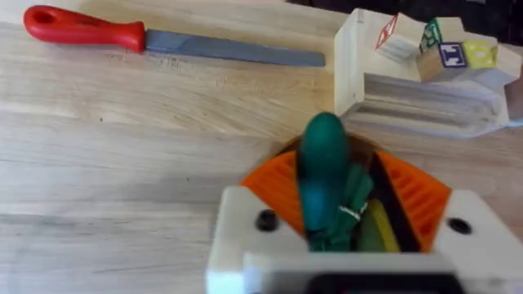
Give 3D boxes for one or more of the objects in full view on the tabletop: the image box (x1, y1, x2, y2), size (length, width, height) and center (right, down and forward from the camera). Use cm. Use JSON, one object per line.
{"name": "metal file red handle", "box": [24, 6, 145, 52], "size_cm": [10.1, 2.8, 3.3], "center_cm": [-16.8, -11.1, 29.5]}
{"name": "wooden box", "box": [335, 9, 509, 137], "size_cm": [18.1, 11.3, 5.4], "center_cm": [17.8, -7.9, 34.9]}

